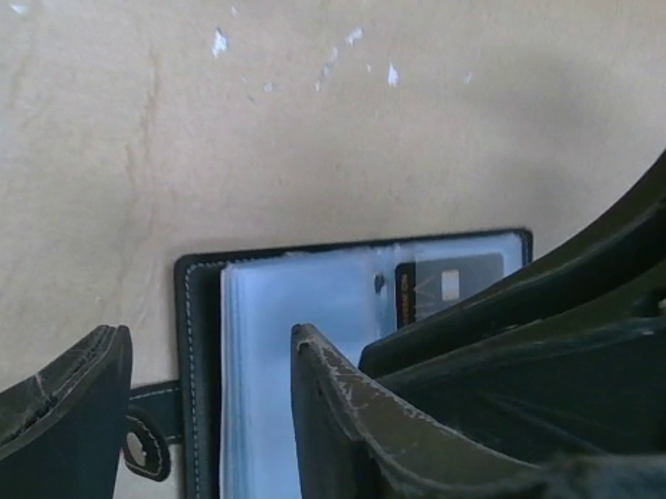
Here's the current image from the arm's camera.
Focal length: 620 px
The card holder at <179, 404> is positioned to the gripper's left.
